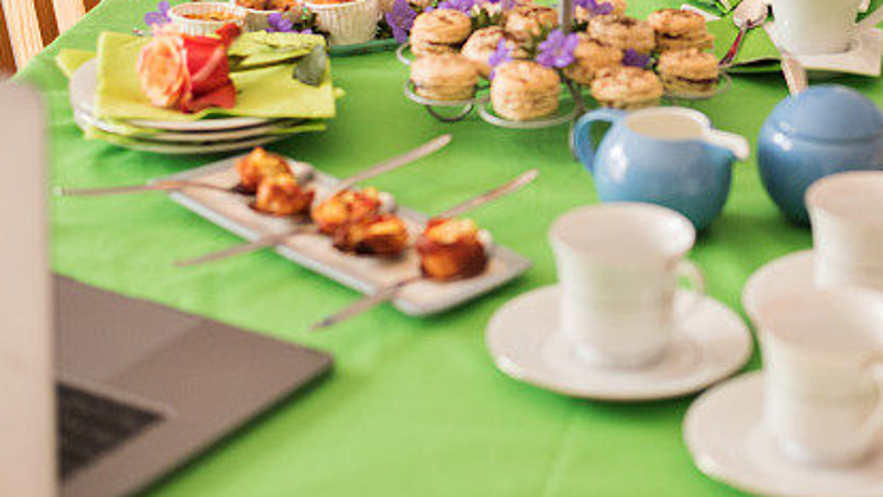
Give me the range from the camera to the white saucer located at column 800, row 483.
The camera is 56.1 inches from the white saucer located at column 800, row 483.
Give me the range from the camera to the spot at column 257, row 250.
The camera is 65.6 inches from the spot at column 257, row 250.
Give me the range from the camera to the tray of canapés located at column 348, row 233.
The camera is 64.6 inches from the tray of canapés located at column 348, row 233.
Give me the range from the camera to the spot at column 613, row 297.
The camera is 59.1 inches from the spot at column 613, row 297.
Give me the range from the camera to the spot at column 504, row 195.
The camera is 69.1 inches from the spot at column 504, row 195.
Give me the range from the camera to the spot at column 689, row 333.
The camera is 61.3 inches from the spot at column 689, row 333.
